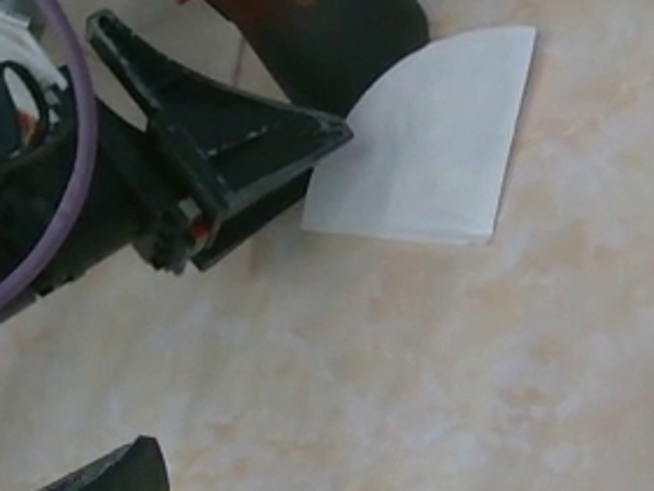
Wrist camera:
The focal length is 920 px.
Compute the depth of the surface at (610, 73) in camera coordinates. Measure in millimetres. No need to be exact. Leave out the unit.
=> 427
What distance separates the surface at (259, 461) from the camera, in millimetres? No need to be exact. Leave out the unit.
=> 456
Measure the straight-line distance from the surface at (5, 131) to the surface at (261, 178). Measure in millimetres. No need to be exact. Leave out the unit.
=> 194
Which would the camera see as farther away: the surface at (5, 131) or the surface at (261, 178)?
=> surface at (5, 131)
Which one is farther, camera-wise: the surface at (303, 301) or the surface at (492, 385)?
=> surface at (303, 301)
